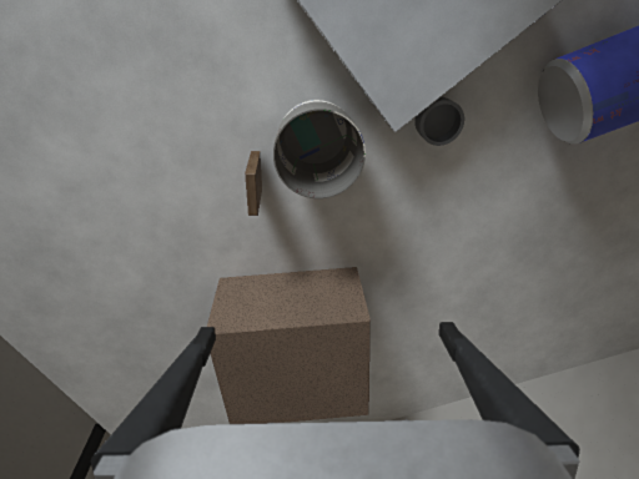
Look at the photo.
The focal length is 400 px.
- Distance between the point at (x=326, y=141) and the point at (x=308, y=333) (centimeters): 18.5 centimetres
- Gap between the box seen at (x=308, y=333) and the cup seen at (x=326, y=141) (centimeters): 12.1 centimetres
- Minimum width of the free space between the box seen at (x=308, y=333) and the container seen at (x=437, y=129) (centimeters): 16.0 centimetres
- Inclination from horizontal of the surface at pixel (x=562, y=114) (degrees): 90 deg
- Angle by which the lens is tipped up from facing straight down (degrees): 31 deg
